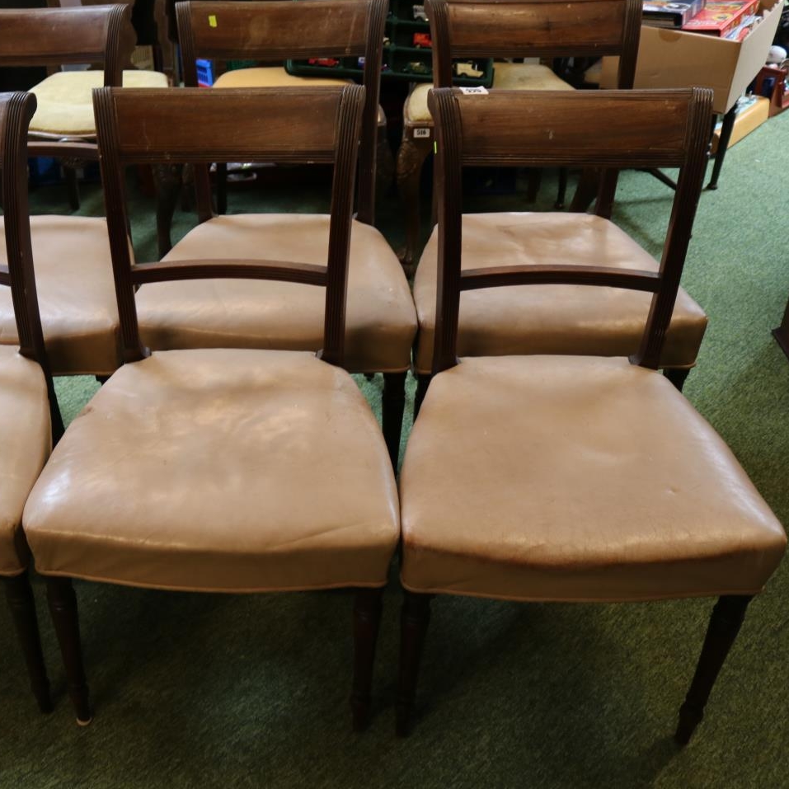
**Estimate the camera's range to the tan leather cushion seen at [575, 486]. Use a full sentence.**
In this image, the depth of the tan leather cushion seen at [575, 486] is roughly 134 centimeters.

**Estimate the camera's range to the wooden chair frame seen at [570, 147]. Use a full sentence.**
In this image, the depth of the wooden chair frame seen at [570, 147] is roughly 145 centimeters.

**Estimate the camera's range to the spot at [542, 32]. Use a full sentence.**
In this image, the depth of the spot at [542, 32] is roughly 184 centimeters.

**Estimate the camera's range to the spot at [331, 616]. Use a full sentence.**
In this image, the depth of the spot at [331, 616] is roughly 170 centimeters.

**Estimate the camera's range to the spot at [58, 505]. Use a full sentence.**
In this image, the depth of the spot at [58, 505] is roughly 136 centimeters.

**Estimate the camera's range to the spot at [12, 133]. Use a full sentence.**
In this image, the depth of the spot at [12, 133] is roughly 149 centimeters.

